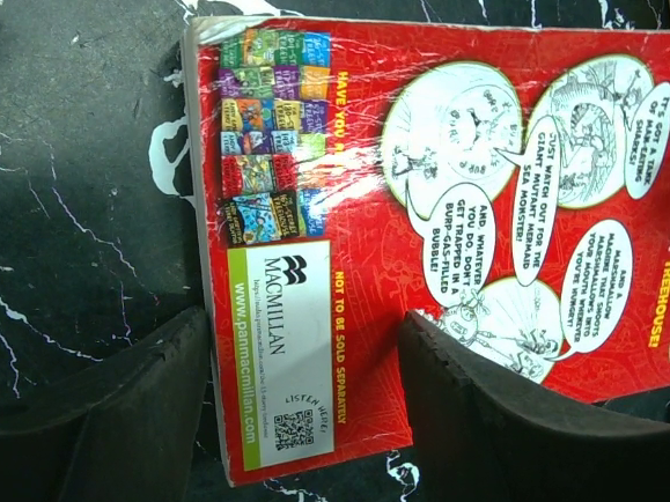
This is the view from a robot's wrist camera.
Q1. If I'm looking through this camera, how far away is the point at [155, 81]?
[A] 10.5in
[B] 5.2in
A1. B

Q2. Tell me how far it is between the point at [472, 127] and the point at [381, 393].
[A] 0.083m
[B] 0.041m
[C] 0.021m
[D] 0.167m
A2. A

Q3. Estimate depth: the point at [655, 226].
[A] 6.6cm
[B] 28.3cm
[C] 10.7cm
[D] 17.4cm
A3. D

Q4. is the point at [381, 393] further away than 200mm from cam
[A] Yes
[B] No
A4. B

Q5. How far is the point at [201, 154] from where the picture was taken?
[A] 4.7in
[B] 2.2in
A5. A

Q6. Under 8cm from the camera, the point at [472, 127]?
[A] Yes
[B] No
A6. B

